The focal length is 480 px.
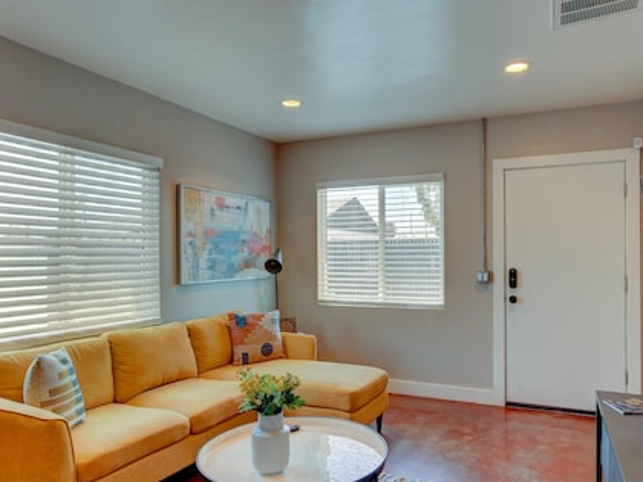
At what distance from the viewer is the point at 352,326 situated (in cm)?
466

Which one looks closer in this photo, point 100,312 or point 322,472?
point 322,472

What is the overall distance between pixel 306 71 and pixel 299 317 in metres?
2.61

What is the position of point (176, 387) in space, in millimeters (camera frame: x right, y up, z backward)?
(-921, -945, -3102)

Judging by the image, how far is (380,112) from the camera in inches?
157

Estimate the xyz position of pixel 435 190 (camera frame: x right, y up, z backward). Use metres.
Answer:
(1.04, 0.46, -4.32)

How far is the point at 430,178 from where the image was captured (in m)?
4.31

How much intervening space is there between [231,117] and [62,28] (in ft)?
5.50

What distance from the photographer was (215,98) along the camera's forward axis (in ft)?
12.1

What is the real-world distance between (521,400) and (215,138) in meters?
3.44

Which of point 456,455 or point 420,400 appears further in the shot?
point 420,400

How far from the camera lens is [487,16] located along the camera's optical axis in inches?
93.2

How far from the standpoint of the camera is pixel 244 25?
2.51m

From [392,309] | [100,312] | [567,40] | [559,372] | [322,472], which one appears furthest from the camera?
[392,309]

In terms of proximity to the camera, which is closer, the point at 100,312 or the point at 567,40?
the point at 567,40

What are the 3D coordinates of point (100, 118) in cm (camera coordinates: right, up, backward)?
(-143, 79, -323)

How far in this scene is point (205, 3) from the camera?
91.0 inches

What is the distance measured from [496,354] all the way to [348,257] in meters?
1.64

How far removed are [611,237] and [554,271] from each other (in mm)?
488

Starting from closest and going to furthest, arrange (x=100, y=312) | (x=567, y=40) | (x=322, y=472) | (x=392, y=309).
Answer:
1. (x=322, y=472)
2. (x=567, y=40)
3. (x=100, y=312)
4. (x=392, y=309)

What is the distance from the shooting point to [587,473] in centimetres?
273

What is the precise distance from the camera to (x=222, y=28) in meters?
2.55

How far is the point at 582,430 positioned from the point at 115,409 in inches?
126
